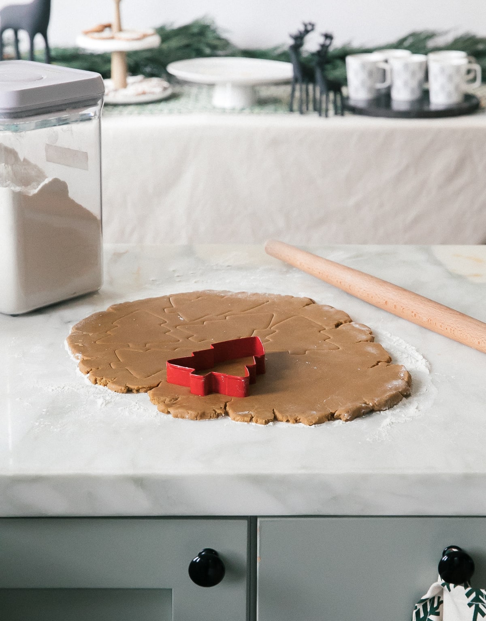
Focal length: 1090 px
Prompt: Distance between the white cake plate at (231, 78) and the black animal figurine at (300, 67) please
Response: 15cm.

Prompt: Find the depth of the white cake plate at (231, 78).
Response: 238cm.

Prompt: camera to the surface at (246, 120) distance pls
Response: 232cm.

